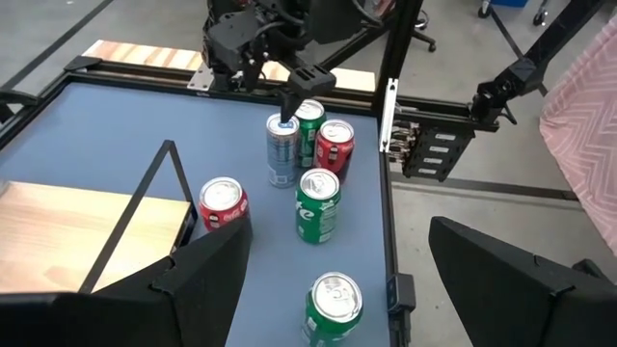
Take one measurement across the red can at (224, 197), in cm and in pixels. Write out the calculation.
Real size ≈ 6.2 cm
Endpoints: (200, 211), (242, 189)
Apparent size = √((242 - 200)² + (211 - 189)²) = 47 px
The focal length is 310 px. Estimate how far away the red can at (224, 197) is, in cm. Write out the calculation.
Depth = focal length × real size / apparent size = 310 × 6.2 / 47 = 40.9 cm
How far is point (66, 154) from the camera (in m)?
0.60
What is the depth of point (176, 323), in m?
0.06
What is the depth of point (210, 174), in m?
0.59
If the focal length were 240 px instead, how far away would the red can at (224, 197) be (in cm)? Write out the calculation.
Depth = focal length × real size / apparent size = 240 × 6.2 / 47 = 31.7 cm
